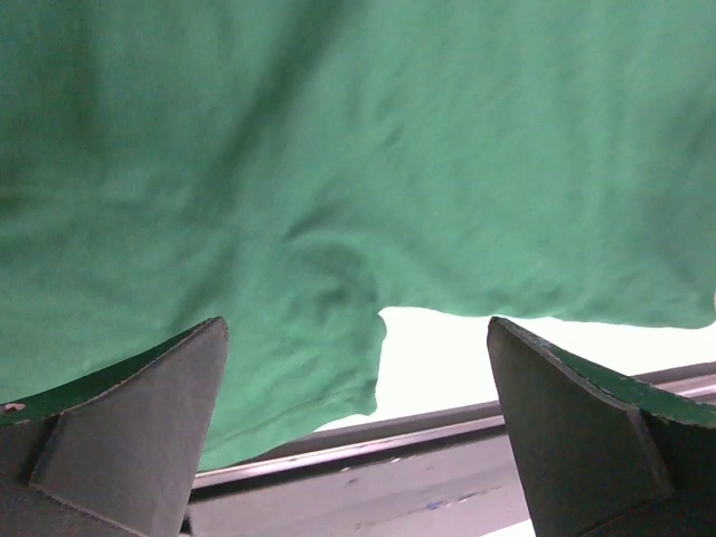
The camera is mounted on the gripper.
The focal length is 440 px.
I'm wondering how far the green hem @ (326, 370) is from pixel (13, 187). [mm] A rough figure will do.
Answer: 168
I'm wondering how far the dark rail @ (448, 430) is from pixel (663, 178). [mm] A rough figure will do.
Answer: 241
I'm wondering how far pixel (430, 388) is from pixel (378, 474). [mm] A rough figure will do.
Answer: 76
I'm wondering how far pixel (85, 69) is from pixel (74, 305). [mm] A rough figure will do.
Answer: 92
